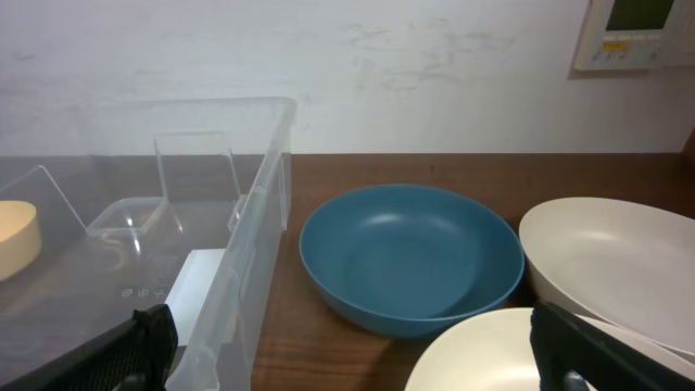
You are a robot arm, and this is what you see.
Need to move the gripper away from the white bowl at column 609, row 248 — which way sideways should it go?
left
Based on the image, should the gripper go right or left to line up with the blue bowl at column 411, row 253?
right
in the frame, does the white bowl at column 609, row 248 sit left or right of the yellow bowl at column 20, row 234?
right
